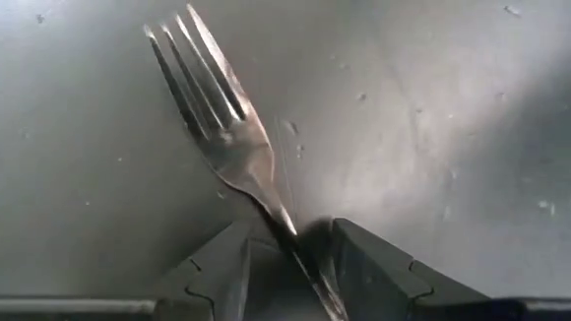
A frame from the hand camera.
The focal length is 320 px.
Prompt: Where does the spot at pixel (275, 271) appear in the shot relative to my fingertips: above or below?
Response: Below.

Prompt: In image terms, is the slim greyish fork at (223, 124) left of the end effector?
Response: Yes

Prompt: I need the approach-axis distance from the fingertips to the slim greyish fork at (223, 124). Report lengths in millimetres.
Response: Approx. 15 mm.

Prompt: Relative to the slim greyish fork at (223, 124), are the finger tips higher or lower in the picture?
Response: Lower.

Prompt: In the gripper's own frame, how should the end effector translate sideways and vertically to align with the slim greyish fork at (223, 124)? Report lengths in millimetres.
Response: 23 mm to the left / 34 mm up.

